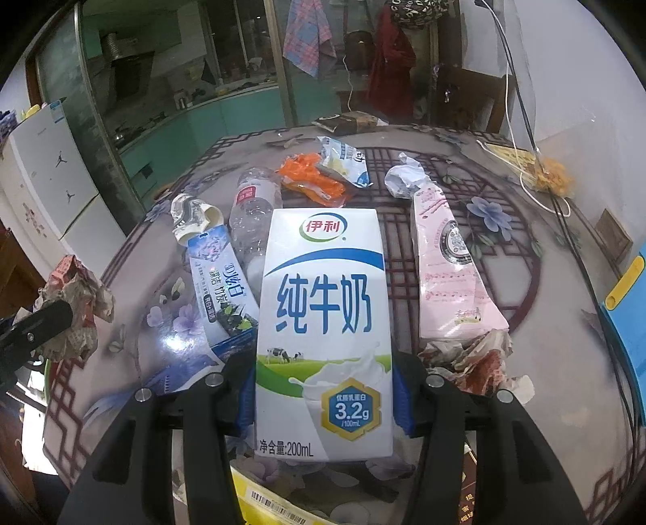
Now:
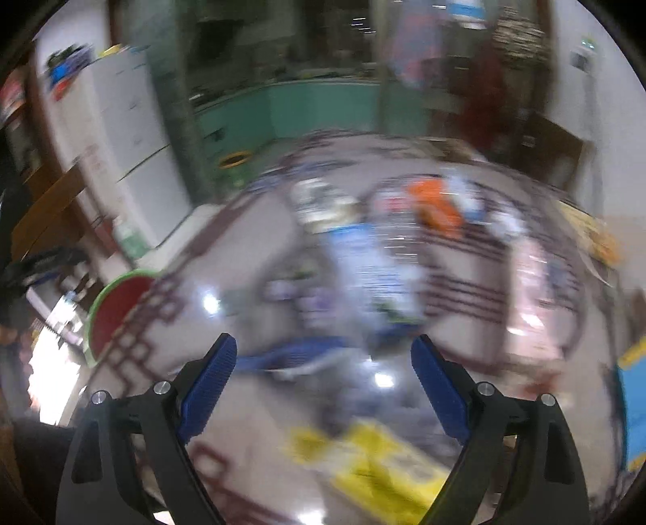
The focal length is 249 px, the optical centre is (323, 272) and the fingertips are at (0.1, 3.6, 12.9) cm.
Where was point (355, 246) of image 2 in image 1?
[208, 252]
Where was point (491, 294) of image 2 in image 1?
[396, 264]
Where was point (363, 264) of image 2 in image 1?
[212, 270]
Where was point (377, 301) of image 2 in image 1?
[218, 309]
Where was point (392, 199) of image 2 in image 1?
[243, 189]
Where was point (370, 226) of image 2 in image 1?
[226, 226]
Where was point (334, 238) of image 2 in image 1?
[194, 248]
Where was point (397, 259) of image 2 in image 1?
[251, 255]
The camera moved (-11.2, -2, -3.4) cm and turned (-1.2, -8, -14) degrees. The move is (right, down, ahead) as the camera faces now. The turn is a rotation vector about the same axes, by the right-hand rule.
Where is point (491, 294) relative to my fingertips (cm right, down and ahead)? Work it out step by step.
Match in image 1: (396, 264)
Lens distortion: too large to triangulate
Estimated depth ≈ 26.7 cm
Right of the camera ≈ 21.6 cm
Down from the camera ≈ 2.8 cm
From the fingertips = (right, down, depth) - fingertips = (21.6, 2.8, 26.7) - (0.1, 3.6, 12.9) = (21.5, -0.8, 13.8) cm
Would closing now pinch that exact spot? no
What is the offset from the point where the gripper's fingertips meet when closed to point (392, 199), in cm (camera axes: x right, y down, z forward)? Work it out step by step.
Match in image 1: (243, 189)
Lens distortion: too large to triangulate
Estimated depth ≈ 29.7 cm
Right of the camera ≈ 8.7 cm
Down from the camera ≈ -9.2 cm
From the fingertips = (right, down, depth) - fingertips = (8.7, -9.2, 29.7) - (0.1, 3.6, 12.9) = (8.6, -12.8, 16.8) cm
Would closing now pinch that exact spot? no
